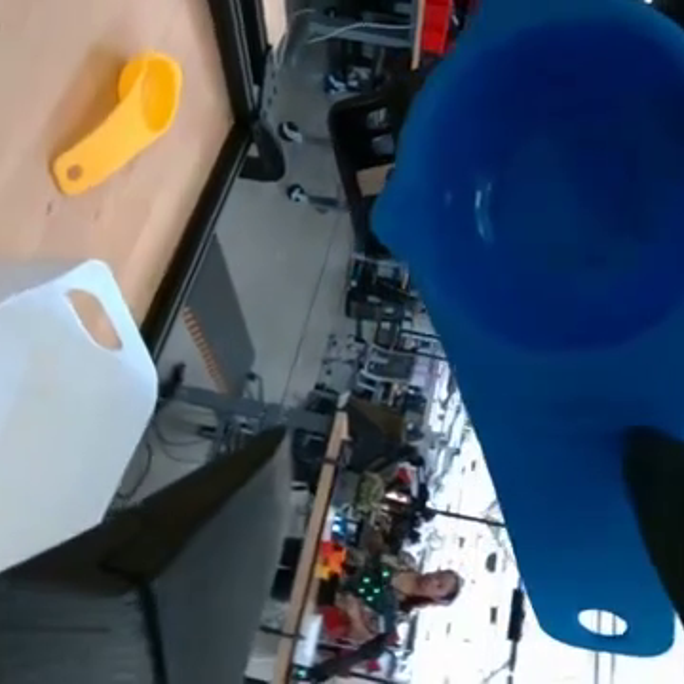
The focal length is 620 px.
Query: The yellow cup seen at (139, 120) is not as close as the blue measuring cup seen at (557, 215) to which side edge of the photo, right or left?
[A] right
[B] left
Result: [A]
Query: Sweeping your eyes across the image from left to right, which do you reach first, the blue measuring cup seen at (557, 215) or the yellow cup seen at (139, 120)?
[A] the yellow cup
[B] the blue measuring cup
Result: [A]
